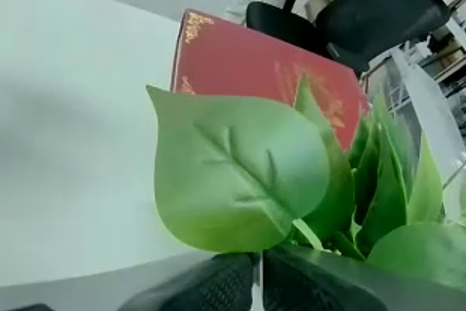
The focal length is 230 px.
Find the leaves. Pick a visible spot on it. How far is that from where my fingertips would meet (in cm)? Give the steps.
Where the fingertips would meet: pixel (243, 237), depth ~ 10.7 cm
Leaves: pixel (245, 166), depth ~ 9.3 cm
Forward = object depth - fingertip depth = 9.3 - 10.7 = -1.4 cm
Right of the fingertips ~ 0.2 cm
Down from the fingertips ~ -3.9 cm
Total distance = sqrt(forward**2 + right**2 + down**2) = sqrt((-1.4)**2 + 0.2**2 + (-3.9)**2) = 4.1 cm
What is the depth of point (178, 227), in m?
0.091
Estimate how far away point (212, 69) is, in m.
0.210
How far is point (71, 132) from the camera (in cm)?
16.8
